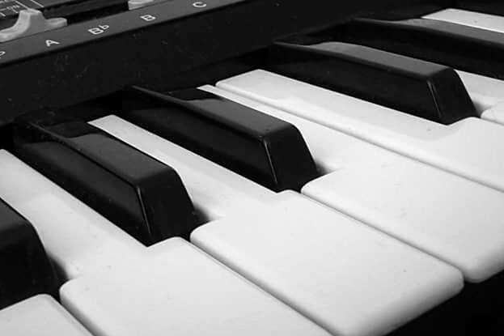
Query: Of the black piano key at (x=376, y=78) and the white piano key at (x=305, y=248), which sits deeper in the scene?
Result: The black piano key.
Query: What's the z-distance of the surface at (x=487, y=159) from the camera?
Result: 14.3 inches.
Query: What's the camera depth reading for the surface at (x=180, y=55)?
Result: 16.8 inches.
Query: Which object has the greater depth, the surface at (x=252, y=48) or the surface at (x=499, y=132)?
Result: The surface at (x=252, y=48).
